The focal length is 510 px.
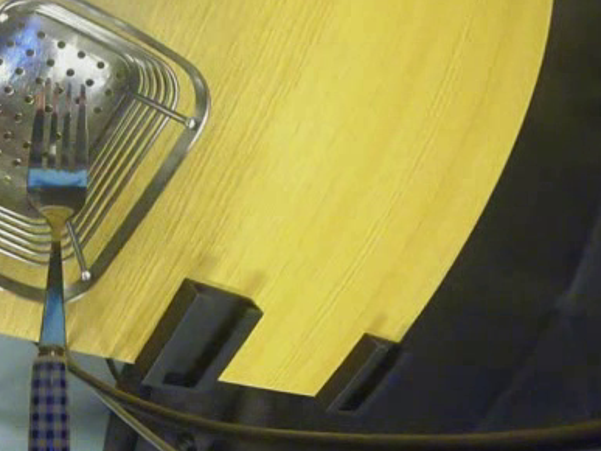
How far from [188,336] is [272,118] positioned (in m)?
0.158

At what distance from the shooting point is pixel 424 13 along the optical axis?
31.0 cm

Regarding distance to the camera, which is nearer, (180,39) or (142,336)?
(180,39)

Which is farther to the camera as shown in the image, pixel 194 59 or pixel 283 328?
pixel 283 328

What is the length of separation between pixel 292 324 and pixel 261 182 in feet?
0.418

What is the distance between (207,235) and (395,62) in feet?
0.579

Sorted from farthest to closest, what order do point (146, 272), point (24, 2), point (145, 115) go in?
point (146, 272) → point (145, 115) → point (24, 2)

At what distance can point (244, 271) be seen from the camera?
323 millimetres

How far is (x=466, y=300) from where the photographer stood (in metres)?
0.541

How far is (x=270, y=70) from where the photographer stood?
274 millimetres

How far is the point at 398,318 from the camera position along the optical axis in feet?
1.389

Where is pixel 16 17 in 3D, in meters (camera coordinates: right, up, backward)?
(-0.117, 0.115, -0.191)

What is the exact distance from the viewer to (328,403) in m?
0.400

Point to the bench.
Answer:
[289,83]

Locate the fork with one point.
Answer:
[53,316]

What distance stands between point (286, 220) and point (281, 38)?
12.5cm

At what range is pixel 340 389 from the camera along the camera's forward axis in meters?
0.401

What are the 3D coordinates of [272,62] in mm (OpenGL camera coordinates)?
(-8, 101, -272)

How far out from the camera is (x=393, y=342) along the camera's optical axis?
0.423 metres
